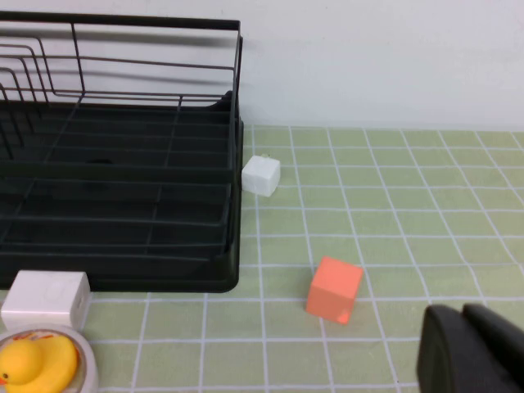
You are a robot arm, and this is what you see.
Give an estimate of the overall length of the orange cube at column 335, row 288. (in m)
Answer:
It comes to about 0.050 m.
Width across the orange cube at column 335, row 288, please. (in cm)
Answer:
About 3.5 cm.
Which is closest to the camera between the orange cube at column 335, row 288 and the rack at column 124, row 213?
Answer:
The orange cube is closer to the camera.
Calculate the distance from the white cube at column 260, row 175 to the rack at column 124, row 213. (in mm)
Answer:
I get 143 mm.
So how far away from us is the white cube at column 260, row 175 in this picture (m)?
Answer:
Its depth is about 0.515 m.
